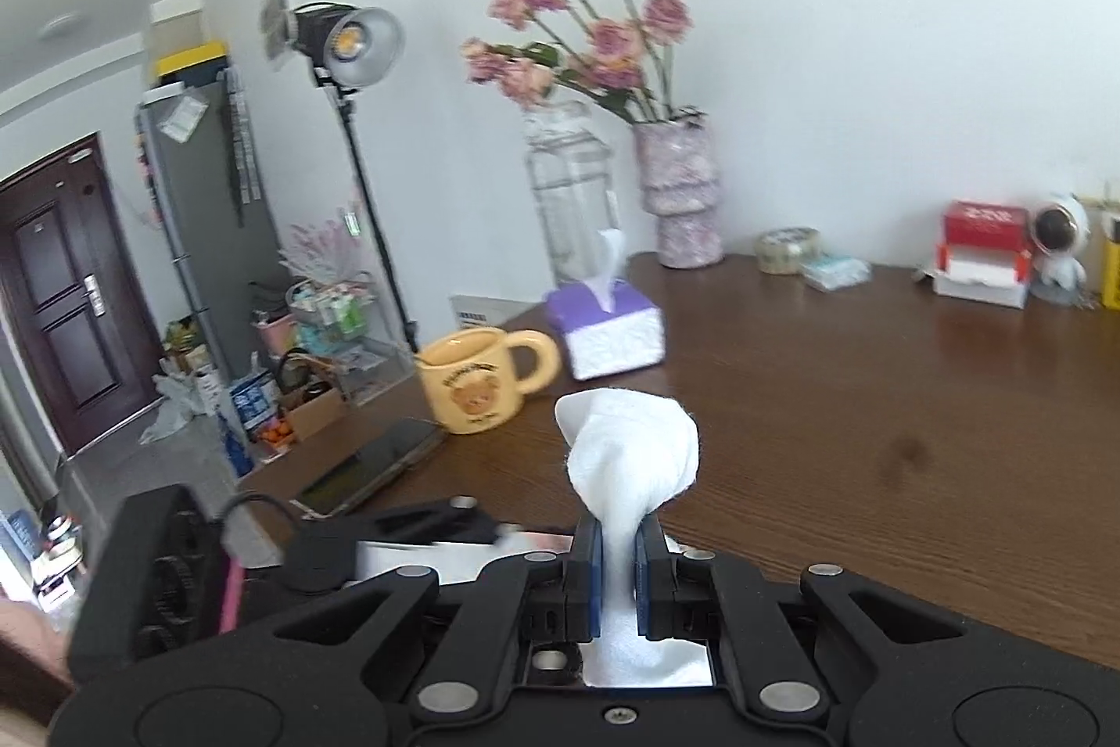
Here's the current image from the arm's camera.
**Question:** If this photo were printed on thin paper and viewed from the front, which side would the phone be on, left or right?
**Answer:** left

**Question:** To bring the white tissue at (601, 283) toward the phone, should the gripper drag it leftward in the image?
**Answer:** yes

